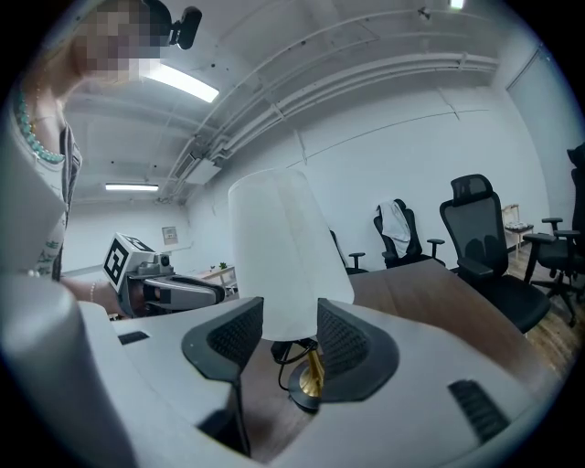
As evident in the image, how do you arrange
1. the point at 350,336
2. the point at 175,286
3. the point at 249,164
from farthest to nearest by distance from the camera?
the point at 249,164 → the point at 175,286 → the point at 350,336

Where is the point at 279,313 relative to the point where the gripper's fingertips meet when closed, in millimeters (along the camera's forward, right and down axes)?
(10, -5, 22)

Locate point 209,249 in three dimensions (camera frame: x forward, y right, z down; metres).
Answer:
(3.543, -2.305, 0.479)

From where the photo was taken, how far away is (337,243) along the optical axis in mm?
1881

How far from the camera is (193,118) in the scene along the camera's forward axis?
1.690 meters

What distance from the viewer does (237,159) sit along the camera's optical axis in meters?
2.729

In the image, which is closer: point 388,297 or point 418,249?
point 388,297

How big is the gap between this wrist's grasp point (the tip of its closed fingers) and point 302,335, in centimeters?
4.6

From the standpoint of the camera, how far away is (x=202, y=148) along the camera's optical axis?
7.509 feet

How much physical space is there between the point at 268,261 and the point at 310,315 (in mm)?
65

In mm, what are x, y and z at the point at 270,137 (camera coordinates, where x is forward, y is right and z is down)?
(2278, -407, -1789)

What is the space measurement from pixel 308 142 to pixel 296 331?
240.0 centimetres

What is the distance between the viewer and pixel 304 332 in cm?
11.3

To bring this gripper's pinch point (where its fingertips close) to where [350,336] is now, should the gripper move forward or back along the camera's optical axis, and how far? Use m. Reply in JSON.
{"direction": "back", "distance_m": 0.041}

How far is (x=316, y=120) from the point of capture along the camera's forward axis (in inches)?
72.26

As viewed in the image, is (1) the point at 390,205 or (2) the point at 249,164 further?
(2) the point at 249,164

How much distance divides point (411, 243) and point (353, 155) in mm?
1341

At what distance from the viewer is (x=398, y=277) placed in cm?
50.0

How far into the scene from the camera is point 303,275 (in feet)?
0.403

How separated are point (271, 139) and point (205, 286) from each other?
278.9 cm

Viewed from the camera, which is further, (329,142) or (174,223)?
(174,223)

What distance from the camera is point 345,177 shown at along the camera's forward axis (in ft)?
5.723

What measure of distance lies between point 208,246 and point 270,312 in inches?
163.61

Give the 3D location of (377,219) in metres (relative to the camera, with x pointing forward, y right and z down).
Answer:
(1.498, 1.031, -0.157)

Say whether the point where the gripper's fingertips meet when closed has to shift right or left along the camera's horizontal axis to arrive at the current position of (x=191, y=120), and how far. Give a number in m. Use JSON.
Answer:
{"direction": "left", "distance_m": 1.725}

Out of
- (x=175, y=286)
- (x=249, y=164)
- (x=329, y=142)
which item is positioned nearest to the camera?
(x=175, y=286)

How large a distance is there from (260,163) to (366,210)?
2.008 m
